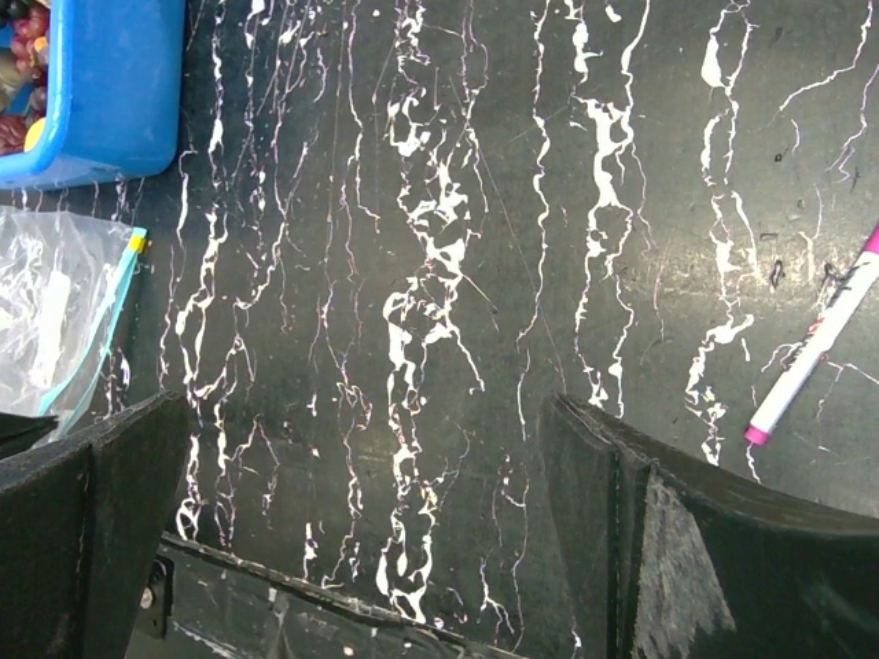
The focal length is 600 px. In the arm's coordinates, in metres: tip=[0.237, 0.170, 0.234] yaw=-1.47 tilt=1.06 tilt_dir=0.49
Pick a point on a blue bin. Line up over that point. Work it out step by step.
Blue bin: pixel (117, 40)
Going straight down, the gripper lands at: (591, 386)
Gap right in the picture ≈ -0.321 m
Gap up in the picture ≈ 0.260 m
Picture right, in the arm's axes = (cos(yaw), sin(yaw)) = (cos(-1.47), sin(-1.47)) = (0.101, -0.995)
Picture up, in the arm's axes = (-sin(yaw), cos(yaw)) = (0.995, 0.101)
Move = gap right * picture right + gap up * picture up = -0.321 * (0.101, -0.995) + 0.260 * (0.995, 0.101) = (0.226, 0.346) m
New position = tip + move = (0.237, 0.170) + (0.226, 0.346) = (0.463, 0.516) m
Length of the move = sqrt(0.226^2 + 0.346^2) = 0.413 m
Lined up before moving (within 0.02 m)? 0.413 >= 0.02, so no
